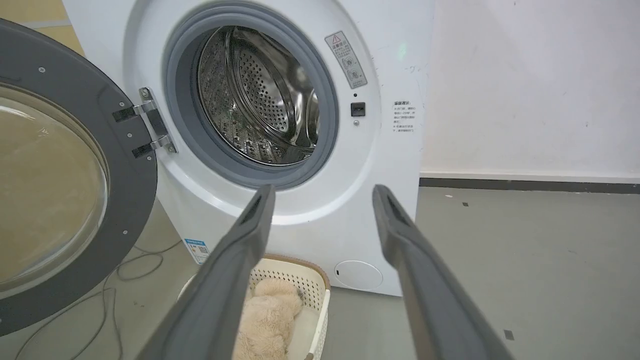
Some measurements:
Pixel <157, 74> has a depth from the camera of 0.453 m.
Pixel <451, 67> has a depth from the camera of 0.740 m.
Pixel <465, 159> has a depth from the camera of 0.875 m.
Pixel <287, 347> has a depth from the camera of 0.489 m.
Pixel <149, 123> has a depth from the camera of 0.492 m.
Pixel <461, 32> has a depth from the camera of 0.688 m.
